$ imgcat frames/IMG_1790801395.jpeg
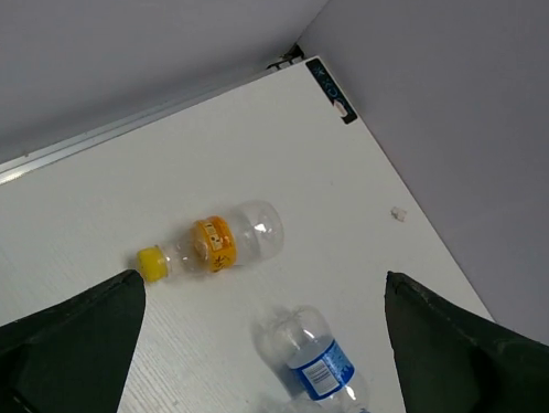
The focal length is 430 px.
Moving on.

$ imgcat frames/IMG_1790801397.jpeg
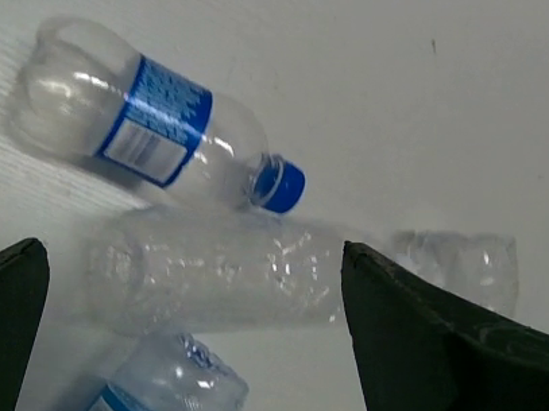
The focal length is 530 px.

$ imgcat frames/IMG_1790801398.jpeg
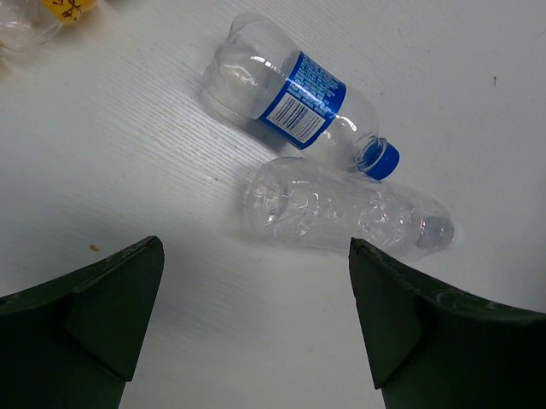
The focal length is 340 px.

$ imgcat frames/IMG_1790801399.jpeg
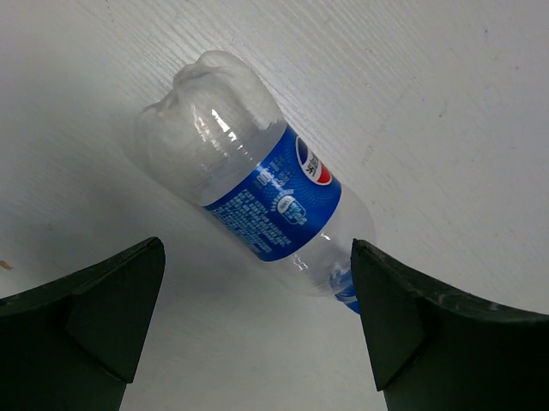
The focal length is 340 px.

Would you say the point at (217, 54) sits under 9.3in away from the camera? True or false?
true

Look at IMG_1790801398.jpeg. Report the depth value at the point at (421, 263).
13.1in

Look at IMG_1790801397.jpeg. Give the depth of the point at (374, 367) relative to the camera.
4.9in

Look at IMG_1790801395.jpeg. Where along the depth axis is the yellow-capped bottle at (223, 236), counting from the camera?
16.6in

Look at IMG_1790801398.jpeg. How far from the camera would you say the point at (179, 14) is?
9.6in

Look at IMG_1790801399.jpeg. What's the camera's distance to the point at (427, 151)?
8.8in

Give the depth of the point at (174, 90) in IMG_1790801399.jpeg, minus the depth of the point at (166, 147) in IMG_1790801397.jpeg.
-3.2in

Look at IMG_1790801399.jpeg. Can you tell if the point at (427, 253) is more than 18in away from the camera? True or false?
false

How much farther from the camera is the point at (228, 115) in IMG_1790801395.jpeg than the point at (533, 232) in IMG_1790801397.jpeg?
3.5in

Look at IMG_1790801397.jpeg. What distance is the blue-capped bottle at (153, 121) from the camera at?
9.4in

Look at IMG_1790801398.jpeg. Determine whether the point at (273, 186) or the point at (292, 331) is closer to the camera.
the point at (273, 186)

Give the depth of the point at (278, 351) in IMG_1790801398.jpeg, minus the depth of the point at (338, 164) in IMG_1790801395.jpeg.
-12.8in

